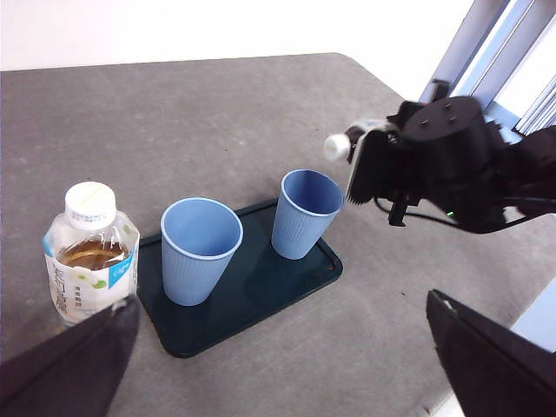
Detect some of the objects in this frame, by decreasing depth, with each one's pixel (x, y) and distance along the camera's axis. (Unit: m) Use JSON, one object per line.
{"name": "blue plastic cup", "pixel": [308, 201], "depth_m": 0.549}
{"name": "black tray", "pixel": [257, 282], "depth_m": 0.514}
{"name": "blue plastic cup", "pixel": [201, 236], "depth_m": 0.456}
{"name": "clear plastic bottle", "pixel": [90, 248], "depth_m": 0.278}

